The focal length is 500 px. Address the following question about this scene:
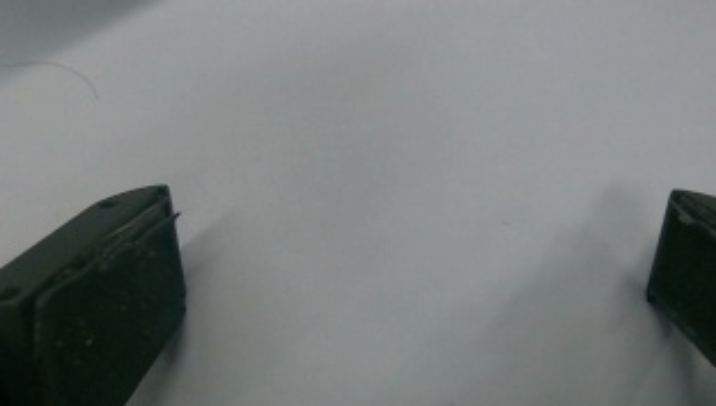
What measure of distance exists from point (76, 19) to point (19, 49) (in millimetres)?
15

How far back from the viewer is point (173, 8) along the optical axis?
0.428ft

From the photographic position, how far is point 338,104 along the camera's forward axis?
11.6cm

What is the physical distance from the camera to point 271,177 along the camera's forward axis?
0.356 ft

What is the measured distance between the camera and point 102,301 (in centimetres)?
6.7

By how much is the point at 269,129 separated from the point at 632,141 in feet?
0.269

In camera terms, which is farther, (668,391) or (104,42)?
(104,42)

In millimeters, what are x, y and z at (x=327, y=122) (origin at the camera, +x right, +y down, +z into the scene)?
(-7, -18, 114)

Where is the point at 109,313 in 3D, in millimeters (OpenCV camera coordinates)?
(-33, 15, 68)

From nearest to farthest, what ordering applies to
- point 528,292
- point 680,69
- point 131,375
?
point 131,375 → point 528,292 → point 680,69

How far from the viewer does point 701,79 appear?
4.62 inches

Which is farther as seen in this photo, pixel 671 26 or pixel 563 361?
pixel 671 26

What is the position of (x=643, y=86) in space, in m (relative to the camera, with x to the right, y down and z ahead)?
(0.069, -0.028, 0.117)

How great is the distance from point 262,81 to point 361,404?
7.6 cm

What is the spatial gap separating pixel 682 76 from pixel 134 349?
0.131m

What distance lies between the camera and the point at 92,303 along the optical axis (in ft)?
0.213

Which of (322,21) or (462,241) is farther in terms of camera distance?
(322,21)

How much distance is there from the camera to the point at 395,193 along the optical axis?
0.106 metres

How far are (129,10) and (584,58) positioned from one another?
0.376ft

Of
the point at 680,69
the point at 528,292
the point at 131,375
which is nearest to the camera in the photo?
the point at 131,375

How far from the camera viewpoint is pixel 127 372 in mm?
72

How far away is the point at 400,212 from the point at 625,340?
0.050 meters

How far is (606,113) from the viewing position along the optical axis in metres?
0.114
